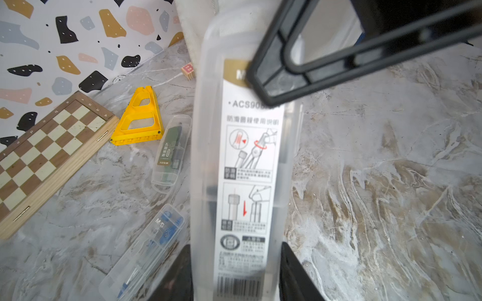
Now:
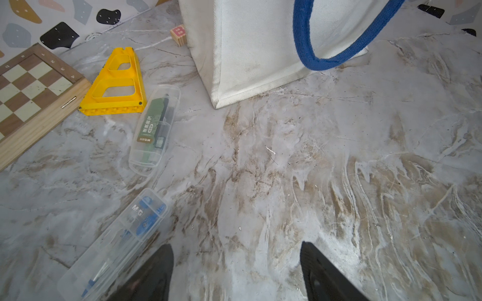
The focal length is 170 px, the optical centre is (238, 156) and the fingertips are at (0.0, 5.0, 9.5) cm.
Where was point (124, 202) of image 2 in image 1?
[148, 217]
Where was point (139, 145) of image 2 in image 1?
[159, 167]
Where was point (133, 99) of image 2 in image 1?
[153, 129]
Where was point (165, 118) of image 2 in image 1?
[180, 143]
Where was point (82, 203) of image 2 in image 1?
[115, 219]
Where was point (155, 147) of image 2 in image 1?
[172, 168]
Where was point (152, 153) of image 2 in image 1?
[169, 174]
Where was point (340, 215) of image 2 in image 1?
[338, 220]
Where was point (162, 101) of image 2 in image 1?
[177, 129]
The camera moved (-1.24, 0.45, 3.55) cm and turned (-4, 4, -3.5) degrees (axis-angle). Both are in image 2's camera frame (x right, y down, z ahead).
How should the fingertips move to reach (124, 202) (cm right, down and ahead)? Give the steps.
In image 1: (148, 217)
Lens distortion: small
Without the rotation = (148, 217) rotated by (4, -4, 3.5) degrees = (131, 200)
Disparity in x = 131 − 124 = 7 px, too small to triangulate
Estimated depth ≈ 21.9 cm
Right of the camera ≈ -14.7 cm
Down from the camera ≈ 5.6 cm
Offset = (right, down, depth) − fingertips = (-14.7, 5.6, 21.9) − (0.0, 5.0, 9.5) = (-14.7, 0.6, 12.4) cm
Between the fingers? no
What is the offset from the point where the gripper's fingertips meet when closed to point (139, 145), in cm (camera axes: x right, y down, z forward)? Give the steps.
In image 1: (159, 167)
Lens distortion: small
Without the rotation = (159, 167) rotated by (4, -4, 3.5) degrees = (144, 150)
Disparity in x = 144 − 139 = 5 px, too small to triangulate
Estimated depth ≈ 23.0 cm
Right of the camera = (x − centre x) × depth ÷ focal length = (139 − 238) × 23.0 ÷ 170 = -13.4 cm
Down from the camera = (y − centre y) × depth ÷ focal length = (145 − 156) × 23.0 ÷ 170 = -1.5 cm
Offset = (right, down, depth) − fingertips = (-13.4, -1.5, 23.0) − (0.0, 5.0, 9.5) = (-13.4, -6.5, 13.5) cm
Between the fingers? no
